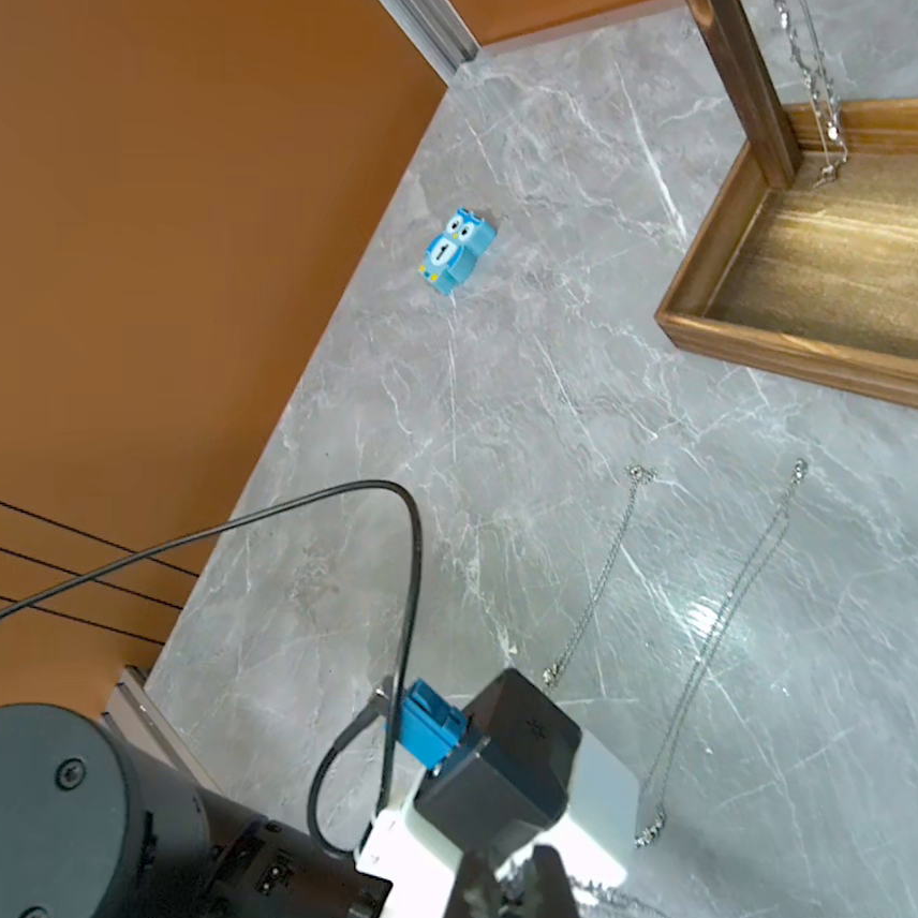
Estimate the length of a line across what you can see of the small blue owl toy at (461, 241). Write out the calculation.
Actual span ≈ 6.9 cm
Edge pixels: (433, 286), (478, 217)
Span in pixels = √((478 - 433)² + (286 - 217)²) = 82 px
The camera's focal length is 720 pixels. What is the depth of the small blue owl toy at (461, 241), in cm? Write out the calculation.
Depth = focal length × actual span / span in pixels = 720 × 6.9 / 82 = 60.6 cm
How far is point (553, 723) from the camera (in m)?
0.189
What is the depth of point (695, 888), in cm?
33.9
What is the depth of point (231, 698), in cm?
61.4
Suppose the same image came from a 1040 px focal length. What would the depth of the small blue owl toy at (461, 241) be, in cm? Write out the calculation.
Depth = focal length × actual span / span in pixels = 1040 × 6.9 / 82 = 87.5 cm
